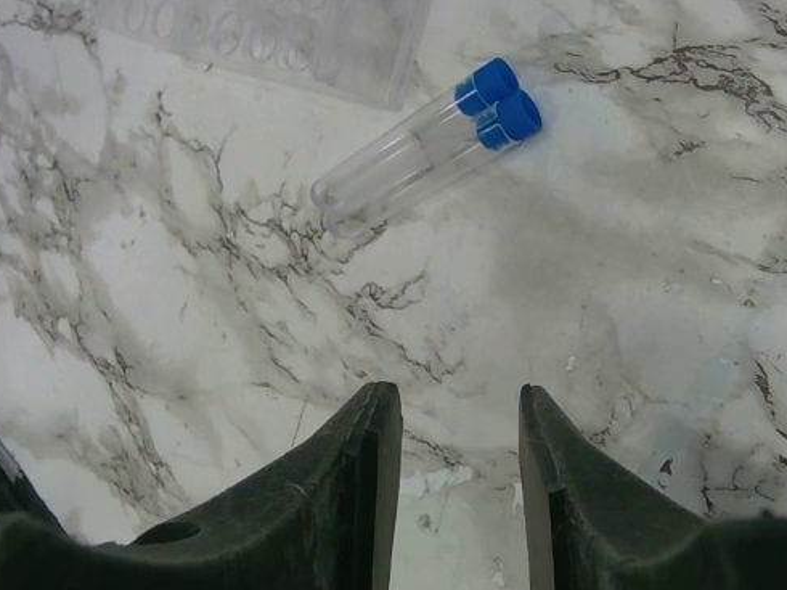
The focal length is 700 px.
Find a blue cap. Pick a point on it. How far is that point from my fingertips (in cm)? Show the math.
Where the fingertips would meet: pixel (457, 399), depth ≈ 14.9 cm
Blue cap: pixel (490, 82), depth ≈ 20.3 cm
Forward = object depth - fingertip depth = 20.3 - 14.9 = 5.4 cm
Right of the fingertips ≈ 0.8 cm
Down from the fingertips ≈ -8.5 cm
Straight-line distance = √(forward² + right² + down²) = √(5.4² + 0.8² + (-8.5)²) = 10.1 cm
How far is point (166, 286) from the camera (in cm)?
30.5
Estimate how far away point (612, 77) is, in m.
0.20
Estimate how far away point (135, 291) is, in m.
0.32
